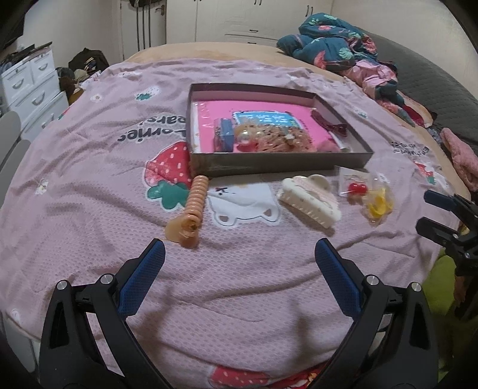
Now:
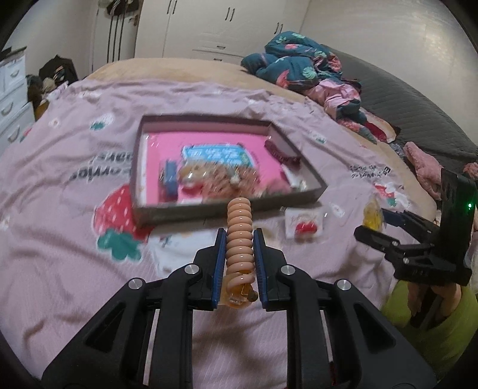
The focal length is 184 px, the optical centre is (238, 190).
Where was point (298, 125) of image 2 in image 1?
[341, 99]
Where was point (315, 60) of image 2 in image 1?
[350, 41]
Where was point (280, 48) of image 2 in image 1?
[314, 29]
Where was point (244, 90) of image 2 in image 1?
[285, 68]
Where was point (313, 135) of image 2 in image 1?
[355, 110]
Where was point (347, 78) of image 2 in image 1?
[382, 61]
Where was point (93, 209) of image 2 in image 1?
[144, 164]
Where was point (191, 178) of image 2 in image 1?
[247, 135]
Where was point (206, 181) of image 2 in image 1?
[261, 139]
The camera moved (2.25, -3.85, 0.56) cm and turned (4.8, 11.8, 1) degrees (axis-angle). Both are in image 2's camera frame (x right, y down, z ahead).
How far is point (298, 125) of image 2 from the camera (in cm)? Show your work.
Match in image 1: (341, 99)
Lens distortion: too large to triangulate
Depth: about 50.0 cm
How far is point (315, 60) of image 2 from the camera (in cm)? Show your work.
Match in image 1: (350, 41)
Lens distortion: too large to triangulate
Depth: about 100.0 cm
